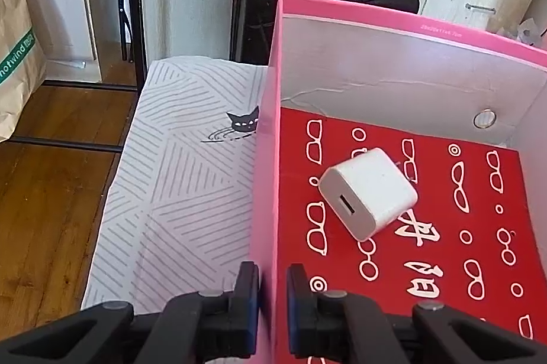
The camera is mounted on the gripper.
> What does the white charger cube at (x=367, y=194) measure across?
Approximately 4.4cm.
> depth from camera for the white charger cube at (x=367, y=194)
It's roughly 23.1cm from the lens.
